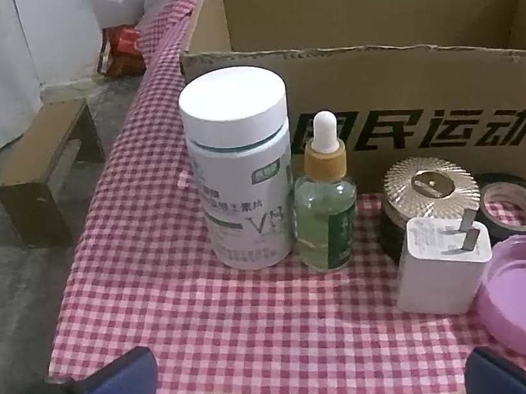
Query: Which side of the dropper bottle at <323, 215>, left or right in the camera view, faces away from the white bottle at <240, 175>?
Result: right
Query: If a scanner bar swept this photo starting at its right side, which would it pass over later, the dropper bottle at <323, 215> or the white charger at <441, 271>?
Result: the dropper bottle
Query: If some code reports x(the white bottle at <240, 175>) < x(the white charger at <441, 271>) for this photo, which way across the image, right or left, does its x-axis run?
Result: right
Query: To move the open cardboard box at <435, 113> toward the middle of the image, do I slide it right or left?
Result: left
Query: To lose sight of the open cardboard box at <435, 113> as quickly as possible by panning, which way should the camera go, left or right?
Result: left
